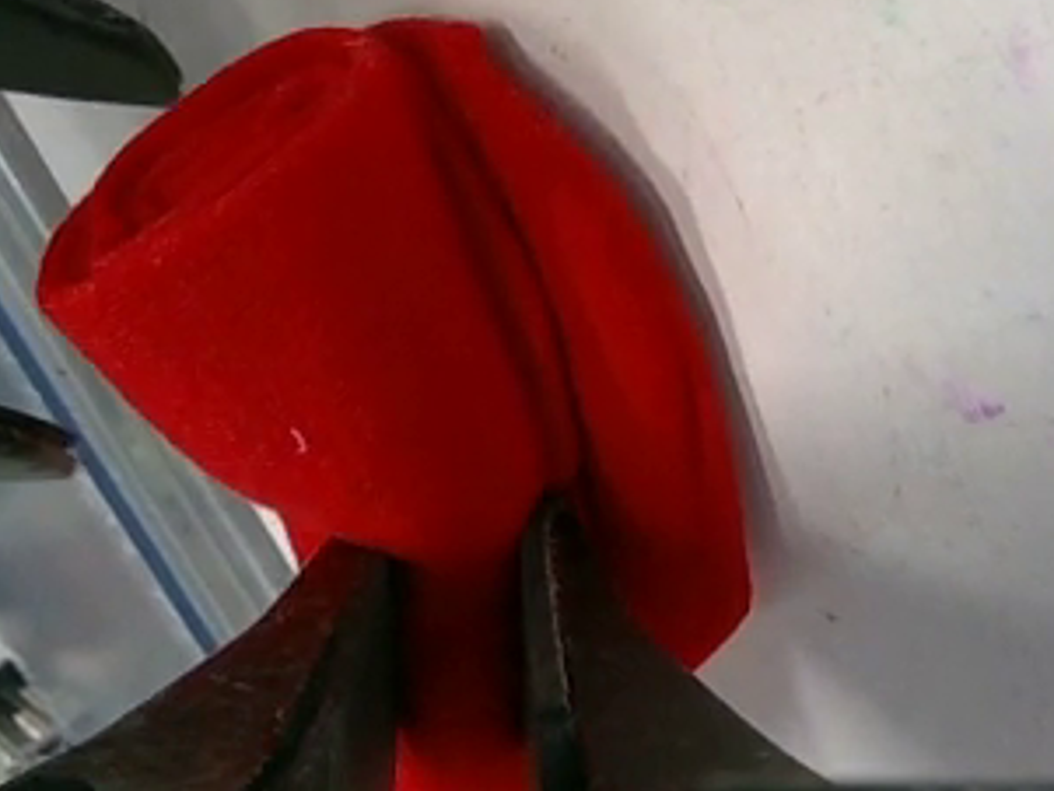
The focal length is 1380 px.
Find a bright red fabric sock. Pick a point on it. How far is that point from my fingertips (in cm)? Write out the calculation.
Where the fingertips would meet: pixel (466, 529), depth ≈ 14.9 cm
Bright red fabric sock: pixel (358, 274), depth ≈ 12.0 cm
Ahead = object depth − fingertip depth = 12.0 − 14.9 = -2.9 cm
Right of the fingertips ≈ -0.8 cm
Down from the fingertips ≈ -2.6 cm
Distance = √(ahead² + right² + down²) = √((-2.9)² + (-0.8)² + (-2.6)²) = 4.0 cm
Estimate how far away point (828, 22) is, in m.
0.099
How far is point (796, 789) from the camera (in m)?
0.034
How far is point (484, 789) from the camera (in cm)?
14.4
